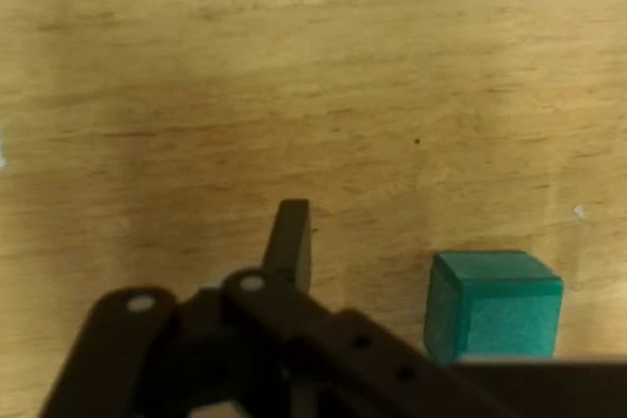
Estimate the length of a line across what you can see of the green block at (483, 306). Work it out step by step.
Real size ≈ 4.0 cm
Endpoints: (426, 307), (561, 305)
Apparent size = √((561 − 426)² + (307 − 305)²) = 135 px
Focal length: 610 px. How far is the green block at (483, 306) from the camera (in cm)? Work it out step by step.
Distance from the camera = focal length × real size / apparent size = 610 × 4.0 / 135 = 18.1 cm
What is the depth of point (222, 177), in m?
0.169
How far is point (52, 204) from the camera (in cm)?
16.0
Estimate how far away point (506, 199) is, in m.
0.193
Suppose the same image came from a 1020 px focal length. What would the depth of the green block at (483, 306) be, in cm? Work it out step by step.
Distance from the camera = focal length × real size / apparent size = 1020 × 4.0 / 135 = 30.2 cm
